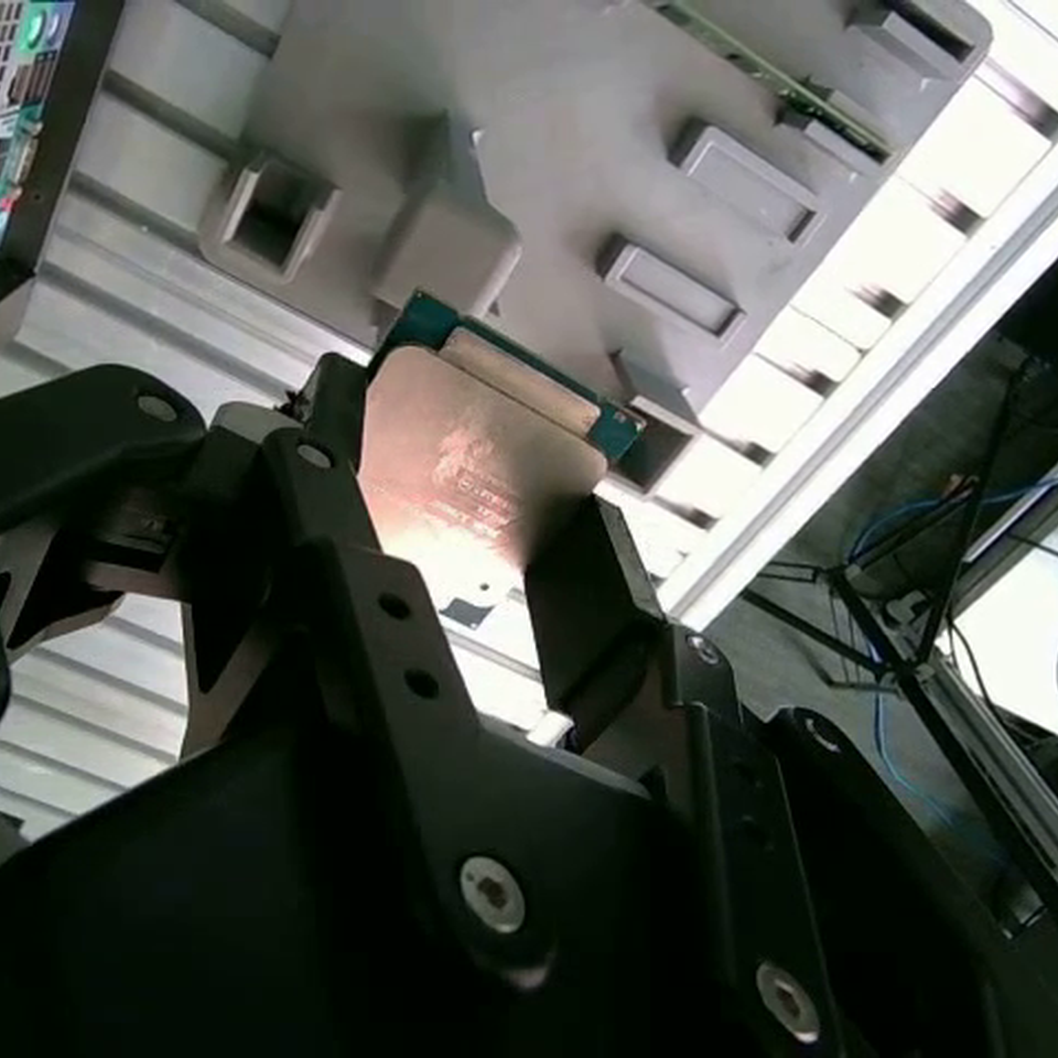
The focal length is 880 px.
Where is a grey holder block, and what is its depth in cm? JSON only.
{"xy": [768, 197], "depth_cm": 31.8}
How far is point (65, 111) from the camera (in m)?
0.305
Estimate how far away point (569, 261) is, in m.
0.341
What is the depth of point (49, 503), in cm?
8.5
